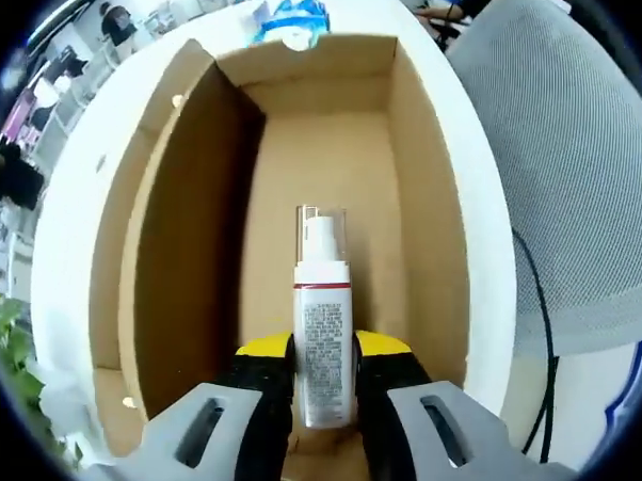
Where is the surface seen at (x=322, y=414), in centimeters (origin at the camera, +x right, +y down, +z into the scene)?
(0.0, 8.3, 8.4)

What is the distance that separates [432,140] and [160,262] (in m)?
0.163

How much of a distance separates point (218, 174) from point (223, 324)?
117mm

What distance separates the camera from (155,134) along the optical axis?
0.660 feet

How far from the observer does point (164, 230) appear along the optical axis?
0.353 feet

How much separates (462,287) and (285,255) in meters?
0.127

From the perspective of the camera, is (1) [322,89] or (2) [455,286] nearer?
(2) [455,286]

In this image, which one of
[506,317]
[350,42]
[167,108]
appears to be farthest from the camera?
[167,108]

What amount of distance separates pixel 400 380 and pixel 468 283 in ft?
0.147

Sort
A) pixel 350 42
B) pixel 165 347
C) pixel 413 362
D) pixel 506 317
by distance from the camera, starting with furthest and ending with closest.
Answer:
1. pixel 506 317
2. pixel 350 42
3. pixel 165 347
4. pixel 413 362

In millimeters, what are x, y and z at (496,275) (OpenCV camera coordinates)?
(156, 33, 154)

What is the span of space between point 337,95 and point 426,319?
0.194 meters

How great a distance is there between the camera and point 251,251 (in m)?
0.174

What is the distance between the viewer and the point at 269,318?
16.1 cm

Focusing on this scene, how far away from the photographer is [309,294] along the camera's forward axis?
10.2cm

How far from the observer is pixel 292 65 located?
0.141 m

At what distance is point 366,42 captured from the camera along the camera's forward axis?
4.62 inches

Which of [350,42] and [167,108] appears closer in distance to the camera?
[350,42]

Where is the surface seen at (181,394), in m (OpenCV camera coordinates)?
(-0.088, 0.098, 0.097)

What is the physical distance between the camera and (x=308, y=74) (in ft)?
0.497

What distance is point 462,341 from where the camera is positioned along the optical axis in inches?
2.87

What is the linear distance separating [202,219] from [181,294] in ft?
0.178
